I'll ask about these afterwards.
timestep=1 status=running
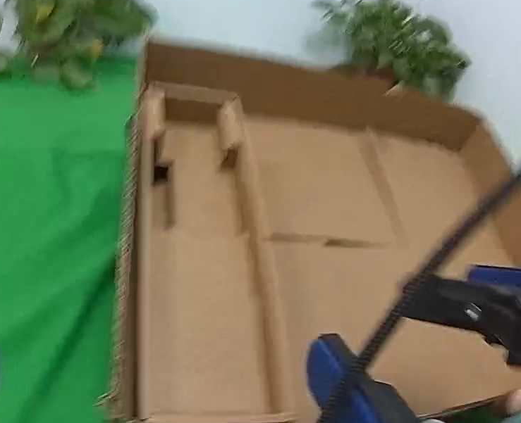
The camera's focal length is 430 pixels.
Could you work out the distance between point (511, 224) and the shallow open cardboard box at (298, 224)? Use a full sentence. The 3D distance between point (511, 224) and the shallow open cardboard box at (298, 224) comes to 29.6 centimeters.
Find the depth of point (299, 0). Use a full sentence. The distance from the camera to point (299, 0) is 121.9 centimeters.
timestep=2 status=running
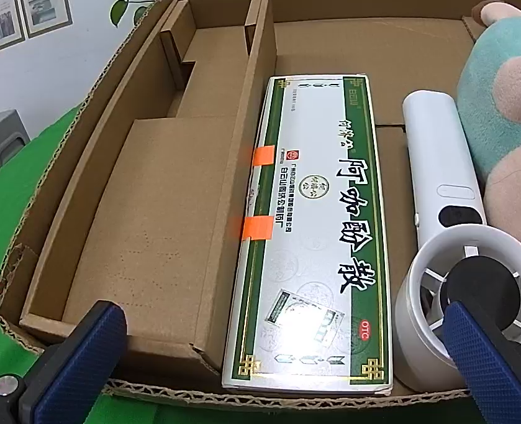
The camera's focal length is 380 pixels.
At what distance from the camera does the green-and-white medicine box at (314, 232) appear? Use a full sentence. The estimated depth of the green-and-white medicine box at (314, 232) from the camera is 14.6 centimeters.
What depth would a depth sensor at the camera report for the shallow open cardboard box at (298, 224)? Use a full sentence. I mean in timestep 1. The depth of the shallow open cardboard box at (298, 224) is 42.5 centimeters.
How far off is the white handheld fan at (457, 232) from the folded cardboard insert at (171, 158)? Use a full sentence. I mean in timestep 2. Between the folded cardboard insert at (171, 158) and the white handheld fan at (457, 232), the distance is 12.6 centimeters.
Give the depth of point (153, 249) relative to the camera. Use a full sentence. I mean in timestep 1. Point (153, 249) sits 31.1 centimeters from the camera.
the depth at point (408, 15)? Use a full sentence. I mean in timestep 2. The image puts point (408, 15) at a depth of 31.7 centimeters.
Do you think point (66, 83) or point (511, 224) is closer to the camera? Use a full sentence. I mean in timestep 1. Between point (66, 83) and point (511, 224), the lens is nearest to point (511, 224).
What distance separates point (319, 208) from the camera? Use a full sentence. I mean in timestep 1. The z-distance from the camera to point (319, 208) is 44.9 centimeters.
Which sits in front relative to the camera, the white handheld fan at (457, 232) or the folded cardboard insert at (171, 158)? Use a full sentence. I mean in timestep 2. Looking at the white handheld fan at (457, 232) and the folded cardboard insert at (171, 158), the camera sits closer to the white handheld fan.
